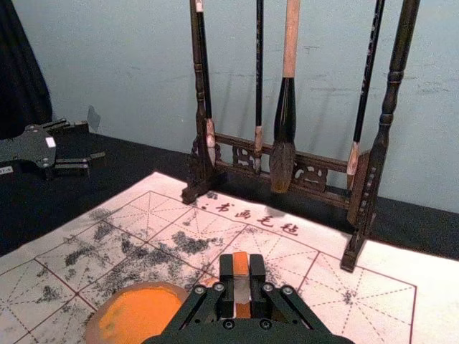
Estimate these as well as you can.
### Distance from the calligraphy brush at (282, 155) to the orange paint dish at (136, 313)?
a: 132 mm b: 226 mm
b

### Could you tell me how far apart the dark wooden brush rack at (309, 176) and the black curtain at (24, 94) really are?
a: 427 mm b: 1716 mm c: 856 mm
c

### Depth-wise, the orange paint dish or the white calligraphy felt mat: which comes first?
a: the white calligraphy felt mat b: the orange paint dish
b

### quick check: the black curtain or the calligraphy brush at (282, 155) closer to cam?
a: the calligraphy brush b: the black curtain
a

